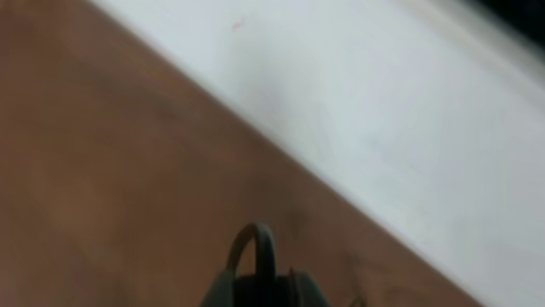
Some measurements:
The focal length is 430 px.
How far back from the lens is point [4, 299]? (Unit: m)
0.515 m
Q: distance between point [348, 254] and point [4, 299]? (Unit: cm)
51.3 cm
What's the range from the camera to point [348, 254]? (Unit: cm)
74.7 cm
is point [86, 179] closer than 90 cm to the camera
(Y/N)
Y
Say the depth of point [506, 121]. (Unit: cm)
54.1 cm
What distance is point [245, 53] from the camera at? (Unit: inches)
26.4 in
